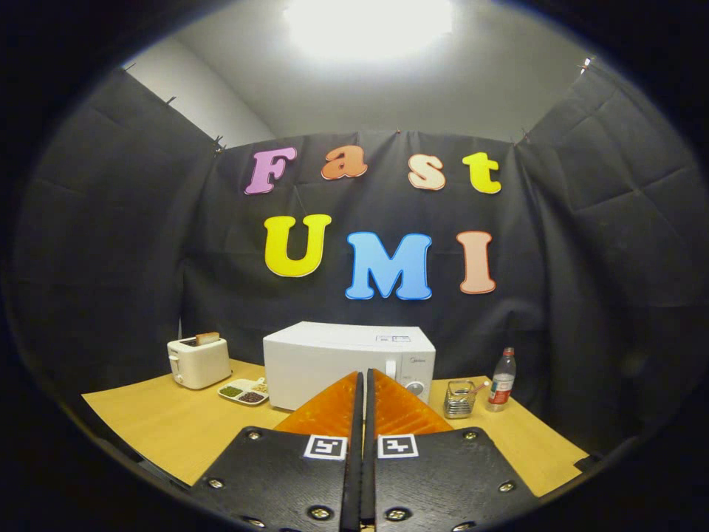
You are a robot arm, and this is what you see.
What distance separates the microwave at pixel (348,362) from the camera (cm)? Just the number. 45.9
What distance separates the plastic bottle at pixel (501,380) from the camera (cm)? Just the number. 44.0
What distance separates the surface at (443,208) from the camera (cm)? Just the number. 93.9
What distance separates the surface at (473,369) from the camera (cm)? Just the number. 75.5
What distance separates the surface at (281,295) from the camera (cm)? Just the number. 94.0
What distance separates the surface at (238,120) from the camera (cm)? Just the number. 179.8
